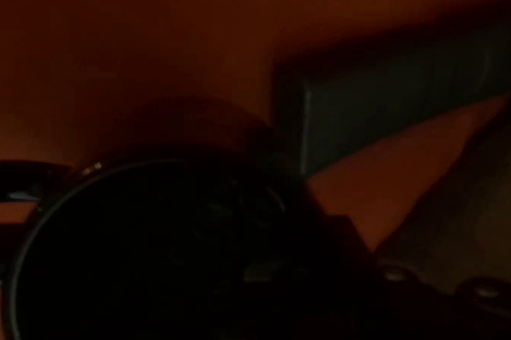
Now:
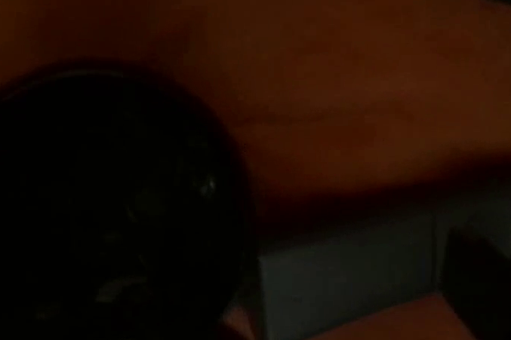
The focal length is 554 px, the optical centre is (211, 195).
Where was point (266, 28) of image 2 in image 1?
out of view
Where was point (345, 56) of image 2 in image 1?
out of view
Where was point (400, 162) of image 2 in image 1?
out of view
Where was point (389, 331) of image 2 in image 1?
[368, 163]
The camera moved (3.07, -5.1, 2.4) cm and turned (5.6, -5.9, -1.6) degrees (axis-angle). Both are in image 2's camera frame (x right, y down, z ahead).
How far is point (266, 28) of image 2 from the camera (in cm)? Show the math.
Same point in image 1: out of view, so can't triangulate
Depth ≈ 20.7 cm
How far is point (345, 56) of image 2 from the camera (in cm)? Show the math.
Same point in image 1: out of view, so can't triangulate
Depth ≈ 21.1 cm
